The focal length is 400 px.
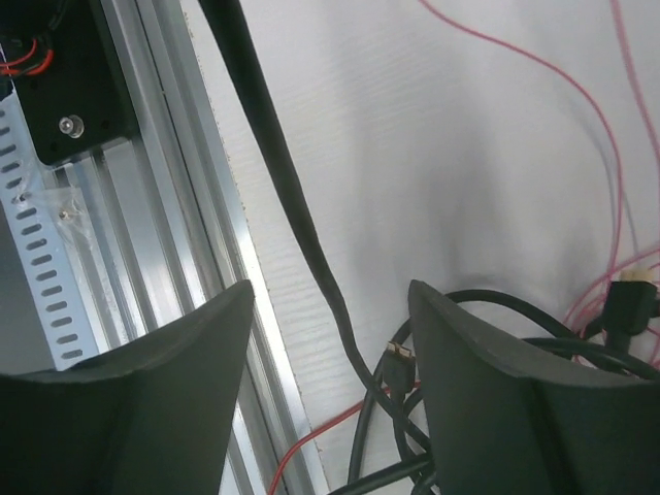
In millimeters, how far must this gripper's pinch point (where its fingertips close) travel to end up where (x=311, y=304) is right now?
83

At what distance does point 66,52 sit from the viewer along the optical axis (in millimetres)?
237

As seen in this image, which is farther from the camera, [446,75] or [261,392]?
[261,392]

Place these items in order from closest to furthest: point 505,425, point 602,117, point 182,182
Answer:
point 505,425 < point 602,117 < point 182,182

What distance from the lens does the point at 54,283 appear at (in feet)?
0.876

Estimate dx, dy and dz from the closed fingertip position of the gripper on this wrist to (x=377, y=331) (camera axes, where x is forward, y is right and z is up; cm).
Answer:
(7.4, 2.7, -2.6)

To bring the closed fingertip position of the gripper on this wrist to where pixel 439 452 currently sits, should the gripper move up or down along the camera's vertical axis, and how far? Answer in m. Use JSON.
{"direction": "down", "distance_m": 0.038}

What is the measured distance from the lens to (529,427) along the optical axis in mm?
61

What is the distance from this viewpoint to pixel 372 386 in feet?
0.729

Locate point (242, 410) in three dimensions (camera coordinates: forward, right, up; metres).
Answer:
(0.247, -0.054, -0.097)

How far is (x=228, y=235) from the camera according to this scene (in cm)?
23.9

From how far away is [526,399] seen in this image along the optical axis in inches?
2.42

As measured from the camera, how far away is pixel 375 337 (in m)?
0.224

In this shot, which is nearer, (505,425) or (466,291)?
(505,425)

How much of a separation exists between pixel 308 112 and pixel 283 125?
0.053 ft

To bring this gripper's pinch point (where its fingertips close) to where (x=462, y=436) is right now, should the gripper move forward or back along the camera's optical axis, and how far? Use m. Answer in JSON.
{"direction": "back", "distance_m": 0.057}

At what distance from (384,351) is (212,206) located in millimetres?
130

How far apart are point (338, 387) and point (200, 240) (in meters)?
0.120

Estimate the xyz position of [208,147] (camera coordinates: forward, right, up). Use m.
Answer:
(0.237, -0.072, 0.062)

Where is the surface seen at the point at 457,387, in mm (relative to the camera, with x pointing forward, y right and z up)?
(95, 30, -32)

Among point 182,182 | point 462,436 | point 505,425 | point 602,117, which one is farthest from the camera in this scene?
point 182,182

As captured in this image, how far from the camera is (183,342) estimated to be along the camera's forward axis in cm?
9.3

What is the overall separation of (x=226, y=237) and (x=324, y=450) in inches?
5.47

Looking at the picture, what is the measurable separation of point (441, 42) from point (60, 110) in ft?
0.741

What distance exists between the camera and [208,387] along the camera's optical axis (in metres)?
0.103

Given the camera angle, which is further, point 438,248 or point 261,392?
point 261,392

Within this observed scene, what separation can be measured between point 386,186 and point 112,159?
0.170 meters
